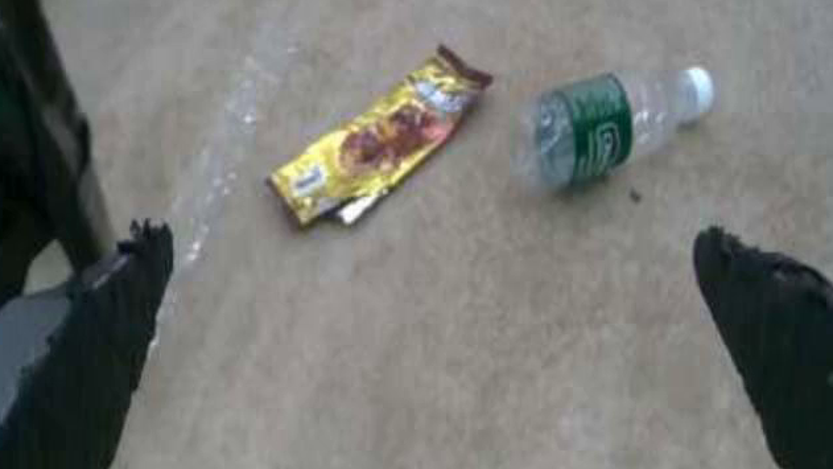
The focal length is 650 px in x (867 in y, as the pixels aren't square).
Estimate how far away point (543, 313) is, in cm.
47.2
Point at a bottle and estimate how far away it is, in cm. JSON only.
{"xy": [592, 126], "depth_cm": 48.7}
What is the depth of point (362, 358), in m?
0.47
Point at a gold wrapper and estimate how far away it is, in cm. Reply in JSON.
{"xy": [367, 155], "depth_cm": 57.0}
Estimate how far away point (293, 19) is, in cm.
72.0
